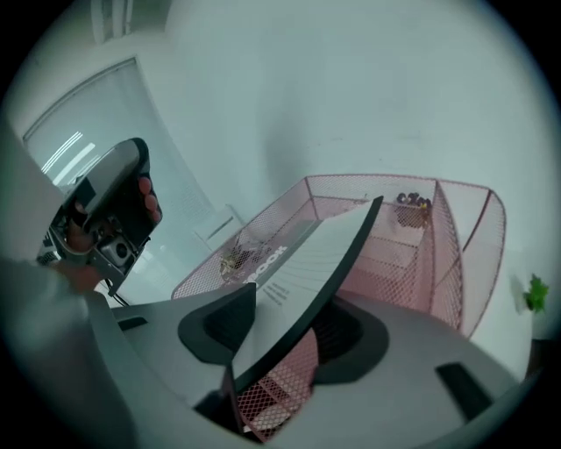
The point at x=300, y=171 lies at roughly 48 centimeters from the camera.
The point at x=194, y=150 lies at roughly 73 centimeters from the camera.
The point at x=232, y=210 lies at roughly 93 centimeters from the camera.
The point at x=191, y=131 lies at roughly 64 centimeters from the camera.
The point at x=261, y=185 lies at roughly 64 centimeters from the camera.
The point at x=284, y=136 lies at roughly 43 centimeters from the camera.
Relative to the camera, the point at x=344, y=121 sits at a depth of 29 centimeters.
